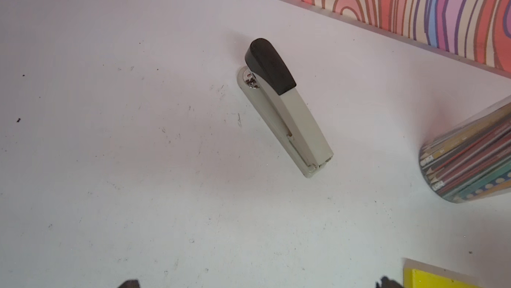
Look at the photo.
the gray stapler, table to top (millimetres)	60
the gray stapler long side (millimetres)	138
